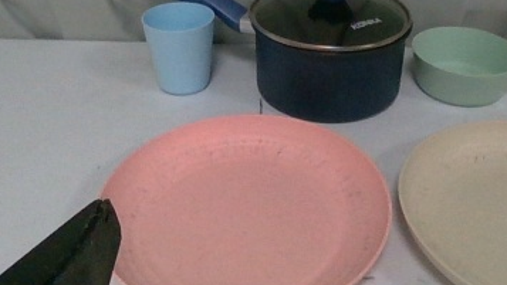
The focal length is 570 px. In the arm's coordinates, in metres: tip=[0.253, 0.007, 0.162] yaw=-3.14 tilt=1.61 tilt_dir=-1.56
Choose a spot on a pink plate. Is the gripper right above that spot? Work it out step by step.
Pink plate: at (244, 216)
Spot straight below the gripper: below the image
Gap right in the image ≈ -0.035 m
Gap up in the image ≈ 0.278 m
Image right, in the arm's axes = (cos(yaw), sin(yaw)) = (cos(-3.14), sin(-3.14)) = (-1.000, -0.002)
Image up, in the arm's axes = (-sin(yaw), cos(yaw)) = (0.002, -1.000)
Move = gap right × image right + gap up × image up = -0.035 × (-1.000, -0.002) + 0.278 × (0.002, -1.000) = (0.036, -0.278) m
Goal = tip + move = (0.253, 0.007) + (0.036, -0.278) = (0.289, -0.271) m
Distance to move = √(0.036² + (-0.278)²) = 0.280 m
Lined up (within 0.02 m)? 0.280 ≥ 0.02, so no
